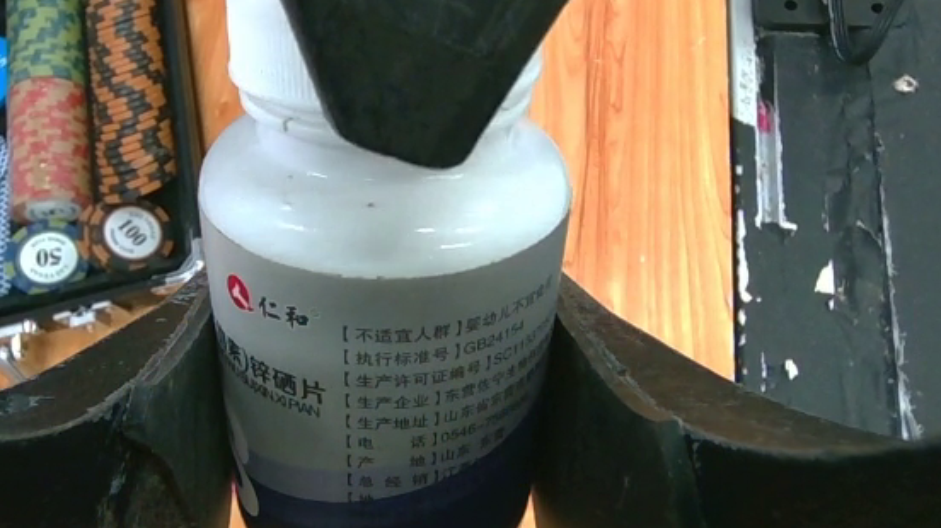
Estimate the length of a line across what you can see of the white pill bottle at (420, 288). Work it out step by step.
Real span: about 4.5 cm
Edges: (204, 259), (554, 307)
Apparent span = sqrt((554 - 204)^2 + (307 - 259)^2) = 353 px
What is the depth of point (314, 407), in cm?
8.9
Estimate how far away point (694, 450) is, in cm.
6.2
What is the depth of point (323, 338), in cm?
8.4
